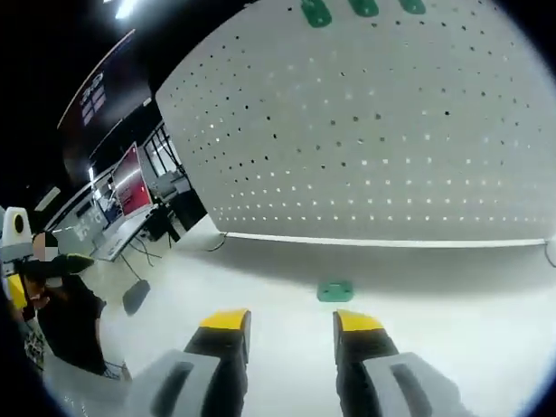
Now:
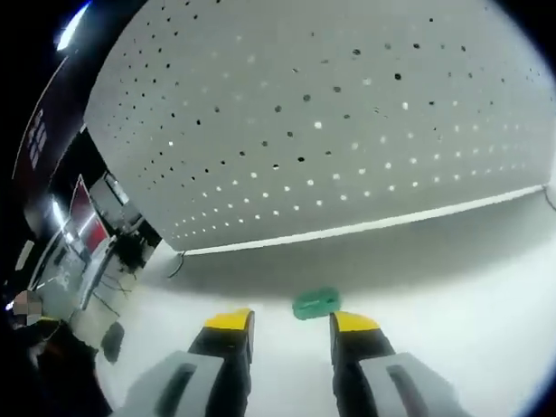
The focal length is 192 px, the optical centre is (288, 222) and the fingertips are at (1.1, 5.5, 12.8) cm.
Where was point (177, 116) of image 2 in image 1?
[249, 108]
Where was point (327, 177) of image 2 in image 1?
[362, 198]
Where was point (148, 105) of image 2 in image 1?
[223, 93]
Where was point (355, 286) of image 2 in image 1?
[367, 285]
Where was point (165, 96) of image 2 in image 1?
[241, 89]
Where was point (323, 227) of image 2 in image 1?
[351, 236]
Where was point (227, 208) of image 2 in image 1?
[278, 205]
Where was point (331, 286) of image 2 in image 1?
[348, 280]
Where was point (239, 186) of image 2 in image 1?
[293, 190]
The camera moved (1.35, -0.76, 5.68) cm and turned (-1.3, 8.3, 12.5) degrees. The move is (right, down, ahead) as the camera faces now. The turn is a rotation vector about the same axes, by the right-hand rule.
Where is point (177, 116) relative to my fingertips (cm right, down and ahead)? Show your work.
Same point in image 1: (249, 108)
Lens distortion: too large to triangulate
Depth by eye ≈ 15.1 cm
Right of the camera ≈ -11.5 cm
Down from the camera ≈ -11.0 cm
From the fingertips = (right, down, depth) - fingertips = (-11.5, -11.0, 15.1) - (1.1, 5.5, 12.8) = (-12.6, -16.5, 2.3) cm
If I closed now, would that point be between the fingertips? no
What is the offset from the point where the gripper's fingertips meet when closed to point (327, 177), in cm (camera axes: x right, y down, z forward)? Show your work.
Same point in image 1: (362, 198)
Lens distortion: small
Without the rotation = (362, 198) rotated by (1.3, -8.3, -12.5) degrees = (325, 183)
Shift in y = 183 - 177 = 6 px, too small to triangulate
Depth by eye ≈ 17.5 cm
Right of the camera ≈ 3.7 cm
Down from the camera ≈ -4.2 cm
From the fingertips = (right, down, depth) - fingertips = (3.7, -4.2, 17.5) - (1.1, 5.5, 12.8) = (2.6, -9.7, 4.7) cm
If I closed now, would that point be between the fingertips? no
